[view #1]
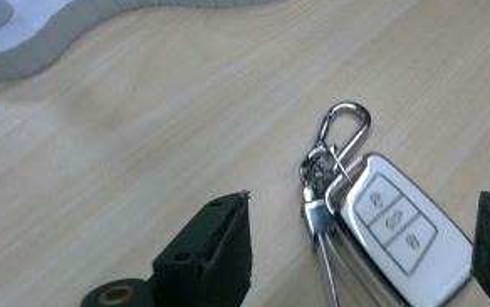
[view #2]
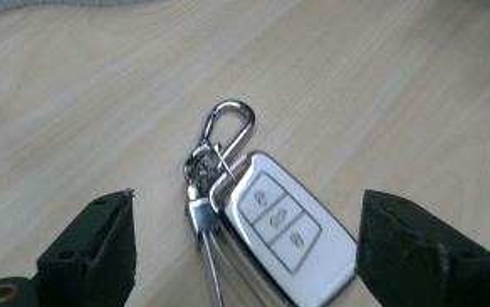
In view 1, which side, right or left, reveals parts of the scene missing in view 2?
left
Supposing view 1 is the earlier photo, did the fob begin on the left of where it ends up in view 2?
no
